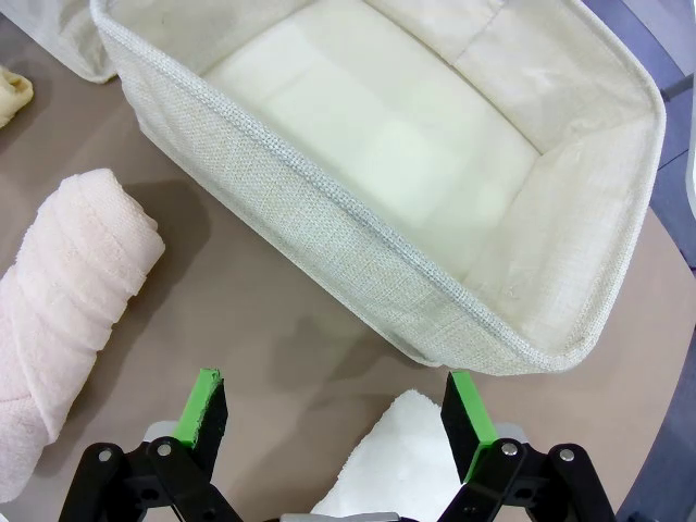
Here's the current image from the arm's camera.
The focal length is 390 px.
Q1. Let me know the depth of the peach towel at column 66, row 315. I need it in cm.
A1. 16.2 centimeters

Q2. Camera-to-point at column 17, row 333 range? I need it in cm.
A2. 14.9 centimeters

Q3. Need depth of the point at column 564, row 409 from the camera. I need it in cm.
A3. 27.7 centimeters

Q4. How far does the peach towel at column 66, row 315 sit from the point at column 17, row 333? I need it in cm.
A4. 3.2 centimeters

